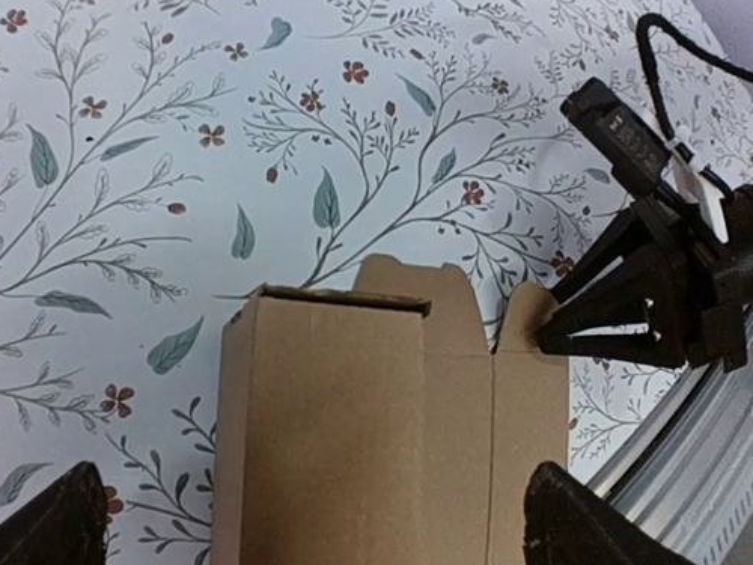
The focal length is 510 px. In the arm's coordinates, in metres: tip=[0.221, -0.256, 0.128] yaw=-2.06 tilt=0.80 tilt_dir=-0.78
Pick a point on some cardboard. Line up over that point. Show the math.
Cardboard: at (381, 442)
Going straight down, the gripper lands at: (281, 478)
Offset right in the image ≈ 0.027 m
Offset up in the image ≈ 0.009 m
Image right, in the arm's axes = (cos(yaw), sin(yaw)) = (cos(-2.06), sin(-2.06)) = (-0.470, -0.883)
Image up, in the arm's axes = (-sin(yaw), cos(yaw)) = (0.883, -0.470)
Move = offset right × image right + offset up × image up = 0.027 × (-0.470, -0.883) + 0.009 × (0.883, -0.470) = (-0.005, -0.028) m
New position = tip + move = (0.221, -0.256) + (-0.005, -0.028) = (0.216, -0.284) m
Length of the move = √((-0.005)² + (-0.028)²) = 0.028 m
Lined up before moving (within 0.02 m)? 0.028 ≥ 0.02, so no
